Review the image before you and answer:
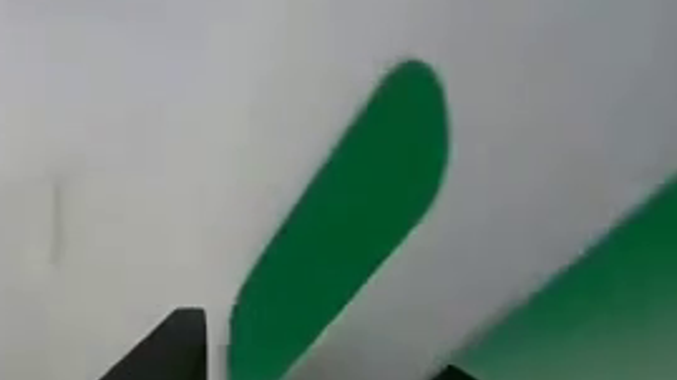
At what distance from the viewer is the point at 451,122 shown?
0.211 metres

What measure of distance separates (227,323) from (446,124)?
8.9cm

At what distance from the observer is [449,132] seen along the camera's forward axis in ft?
0.699

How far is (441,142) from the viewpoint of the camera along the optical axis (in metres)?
0.214

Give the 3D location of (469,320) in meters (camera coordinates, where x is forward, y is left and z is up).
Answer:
(0.247, -0.037, -0.038)

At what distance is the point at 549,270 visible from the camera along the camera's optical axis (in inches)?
9.27

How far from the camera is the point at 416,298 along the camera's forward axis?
0.794 ft

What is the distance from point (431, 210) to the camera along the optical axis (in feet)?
0.739

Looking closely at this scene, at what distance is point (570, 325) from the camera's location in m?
0.253

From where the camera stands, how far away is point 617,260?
23.4cm

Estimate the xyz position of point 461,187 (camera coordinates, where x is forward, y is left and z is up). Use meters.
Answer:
(0.221, -0.031, 0.001)

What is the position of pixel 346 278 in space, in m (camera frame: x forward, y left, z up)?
(0.238, -0.001, -0.025)

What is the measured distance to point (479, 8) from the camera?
0.196 meters
